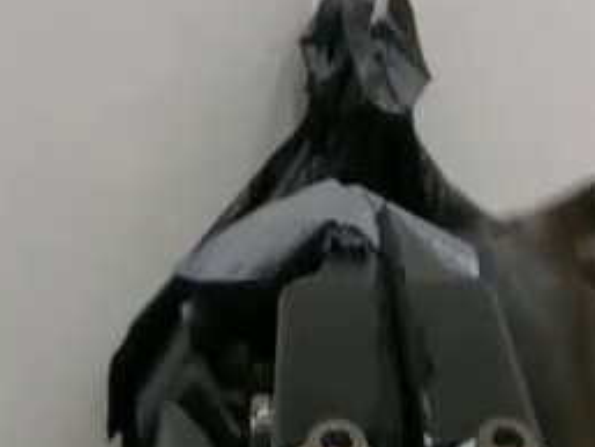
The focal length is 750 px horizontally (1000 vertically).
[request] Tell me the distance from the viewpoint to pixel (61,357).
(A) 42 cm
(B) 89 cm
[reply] A
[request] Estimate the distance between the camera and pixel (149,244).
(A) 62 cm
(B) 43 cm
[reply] B
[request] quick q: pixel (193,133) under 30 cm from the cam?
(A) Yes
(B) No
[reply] B
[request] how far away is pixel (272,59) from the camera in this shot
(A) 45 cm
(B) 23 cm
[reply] A
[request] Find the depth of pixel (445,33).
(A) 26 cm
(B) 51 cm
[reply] B
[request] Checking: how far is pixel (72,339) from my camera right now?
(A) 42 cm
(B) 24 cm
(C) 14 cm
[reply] A
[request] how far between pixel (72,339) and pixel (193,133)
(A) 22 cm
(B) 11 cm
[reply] B
